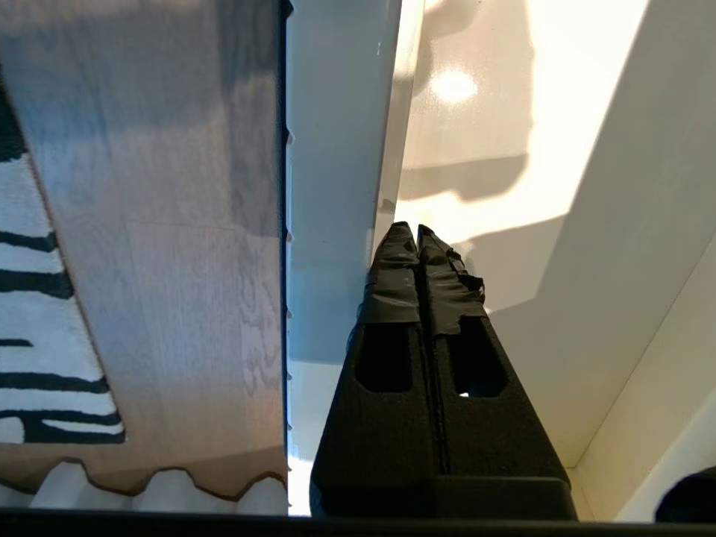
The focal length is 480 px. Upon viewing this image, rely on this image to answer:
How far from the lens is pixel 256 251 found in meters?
0.60

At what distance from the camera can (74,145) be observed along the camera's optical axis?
0.51 m

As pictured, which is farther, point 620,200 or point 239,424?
point 239,424

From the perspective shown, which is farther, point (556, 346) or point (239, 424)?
point (239, 424)

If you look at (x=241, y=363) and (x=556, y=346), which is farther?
(x=241, y=363)

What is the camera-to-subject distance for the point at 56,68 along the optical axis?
1.544ft

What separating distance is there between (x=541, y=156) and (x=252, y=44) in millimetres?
343

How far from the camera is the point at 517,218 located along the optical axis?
24.3 centimetres

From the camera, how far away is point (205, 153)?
52.5cm

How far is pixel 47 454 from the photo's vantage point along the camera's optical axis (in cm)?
81.4

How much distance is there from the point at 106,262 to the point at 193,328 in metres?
0.14

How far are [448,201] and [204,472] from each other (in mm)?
804

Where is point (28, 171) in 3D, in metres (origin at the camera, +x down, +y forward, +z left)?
(-0.105, 0.526, 0.357)

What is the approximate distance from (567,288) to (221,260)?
1.462ft

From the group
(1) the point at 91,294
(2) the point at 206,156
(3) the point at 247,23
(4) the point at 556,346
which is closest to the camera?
(4) the point at 556,346

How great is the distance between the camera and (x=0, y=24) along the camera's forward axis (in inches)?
17.61

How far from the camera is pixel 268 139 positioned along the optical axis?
0.52 m

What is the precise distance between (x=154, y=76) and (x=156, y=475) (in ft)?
2.27

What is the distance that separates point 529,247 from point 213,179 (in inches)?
15.54

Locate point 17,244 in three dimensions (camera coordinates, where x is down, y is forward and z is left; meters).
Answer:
(-0.029, 0.577, 0.405)

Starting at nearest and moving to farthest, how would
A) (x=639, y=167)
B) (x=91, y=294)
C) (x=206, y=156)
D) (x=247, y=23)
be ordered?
1. (x=639, y=167)
2. (x=247, y=23)
3. (x=206, y=156)
4. (x=91, y=294)

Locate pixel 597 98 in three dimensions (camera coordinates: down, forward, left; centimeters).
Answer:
(-7.5, 21.1, -10.6)

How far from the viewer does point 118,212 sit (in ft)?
1.84
